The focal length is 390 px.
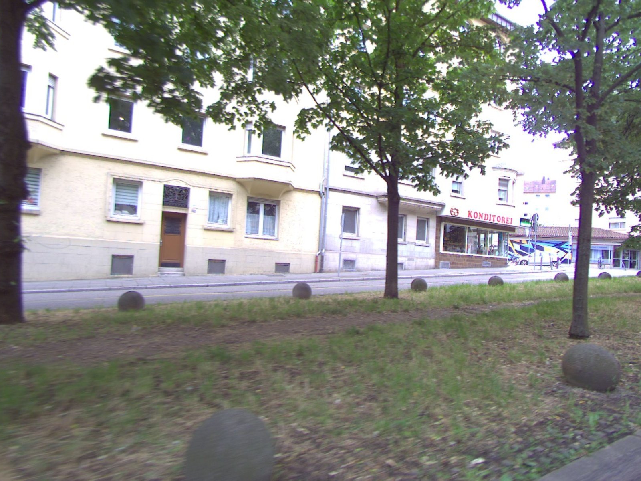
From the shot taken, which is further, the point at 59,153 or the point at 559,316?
the point at 59,153

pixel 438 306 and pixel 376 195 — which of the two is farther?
pixel 376 195

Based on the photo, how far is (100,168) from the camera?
15708 millimetres

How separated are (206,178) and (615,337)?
15.8m

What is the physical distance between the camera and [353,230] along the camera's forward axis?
21974 mm

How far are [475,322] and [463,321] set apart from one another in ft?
0.61

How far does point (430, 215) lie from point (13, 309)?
22155 millimetres

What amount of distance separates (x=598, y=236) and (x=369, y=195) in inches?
1360

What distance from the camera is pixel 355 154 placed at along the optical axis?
1002 cm

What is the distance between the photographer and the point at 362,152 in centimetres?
993

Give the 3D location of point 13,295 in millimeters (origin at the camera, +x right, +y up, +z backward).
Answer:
(-4747, -813, -6170)

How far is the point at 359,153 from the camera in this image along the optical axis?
954 cm

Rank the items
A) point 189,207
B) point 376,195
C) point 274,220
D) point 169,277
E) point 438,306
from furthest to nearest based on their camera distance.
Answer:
point 376,195 > point 274,220 > point 189,207 > point 169,277 > point 438,306

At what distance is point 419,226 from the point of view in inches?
972

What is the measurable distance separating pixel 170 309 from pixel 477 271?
65.9 ft

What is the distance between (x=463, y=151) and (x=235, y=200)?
464 inches

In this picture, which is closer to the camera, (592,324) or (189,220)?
(592,324)

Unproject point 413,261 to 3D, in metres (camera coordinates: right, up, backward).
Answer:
(5.67, -1.22, -23.95)

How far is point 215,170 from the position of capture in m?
17.8

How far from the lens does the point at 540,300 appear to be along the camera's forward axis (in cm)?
895

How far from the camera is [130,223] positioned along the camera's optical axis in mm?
16240

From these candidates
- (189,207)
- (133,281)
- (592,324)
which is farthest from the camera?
(189,207)

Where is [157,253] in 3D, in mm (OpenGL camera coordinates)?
(-7037, -536, -17124)
